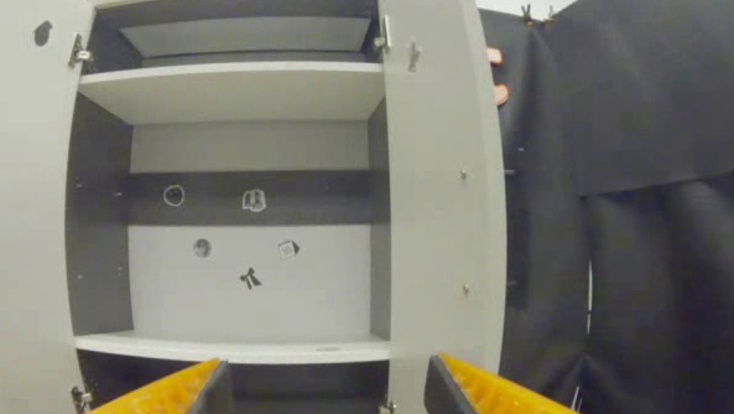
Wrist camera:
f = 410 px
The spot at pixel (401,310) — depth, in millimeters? About 452 millimeters.
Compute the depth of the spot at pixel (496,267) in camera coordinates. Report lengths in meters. I'd say 0.257 meters.
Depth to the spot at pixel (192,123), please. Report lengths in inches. The depth is 28.5 inches.
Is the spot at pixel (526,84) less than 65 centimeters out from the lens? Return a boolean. False
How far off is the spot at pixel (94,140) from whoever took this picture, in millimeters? Close to 526 millimeters.
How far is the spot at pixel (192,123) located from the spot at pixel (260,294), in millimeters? Approximately 412 millimeters.
